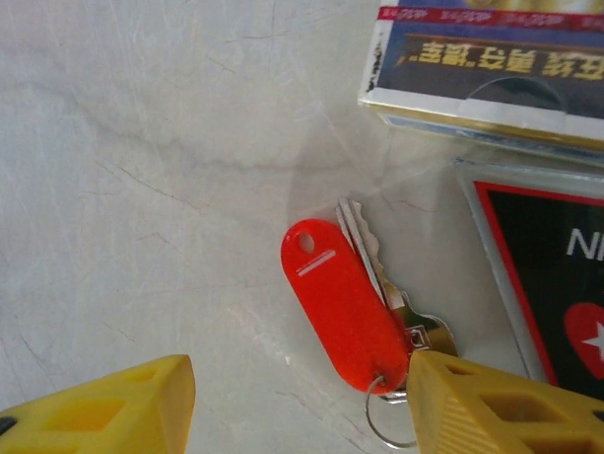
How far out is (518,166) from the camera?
0.260ft

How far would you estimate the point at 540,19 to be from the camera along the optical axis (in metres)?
0.068

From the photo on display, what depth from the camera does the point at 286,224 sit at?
111 millimetres

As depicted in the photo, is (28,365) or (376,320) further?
(28,365)

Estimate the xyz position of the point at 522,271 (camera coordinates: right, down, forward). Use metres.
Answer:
(0.046, 0.009, 0.080)

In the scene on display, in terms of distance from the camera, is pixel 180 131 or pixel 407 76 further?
pixel 180 131

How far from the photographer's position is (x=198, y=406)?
12.8cm

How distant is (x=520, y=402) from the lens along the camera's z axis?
2.80 inches

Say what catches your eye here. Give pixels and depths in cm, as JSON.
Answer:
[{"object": "bright red oval plastic tag", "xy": [340, 305], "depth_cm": 10.0}, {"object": "key", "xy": [371, 251], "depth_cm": 10.0}, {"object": "pale bench", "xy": [132, 139], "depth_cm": 13.6}]

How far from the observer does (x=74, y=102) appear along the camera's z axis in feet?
0.488

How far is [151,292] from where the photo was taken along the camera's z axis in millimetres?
135

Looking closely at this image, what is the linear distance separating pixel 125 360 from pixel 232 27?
4.78 inches

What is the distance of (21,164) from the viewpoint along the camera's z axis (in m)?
0.165

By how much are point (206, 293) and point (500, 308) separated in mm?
84

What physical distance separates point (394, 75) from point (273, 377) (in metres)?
0.088

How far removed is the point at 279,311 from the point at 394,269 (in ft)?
0.119

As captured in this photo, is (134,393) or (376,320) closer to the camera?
(134,393)

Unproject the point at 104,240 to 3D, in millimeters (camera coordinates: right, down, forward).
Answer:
(-74, 5, 144)
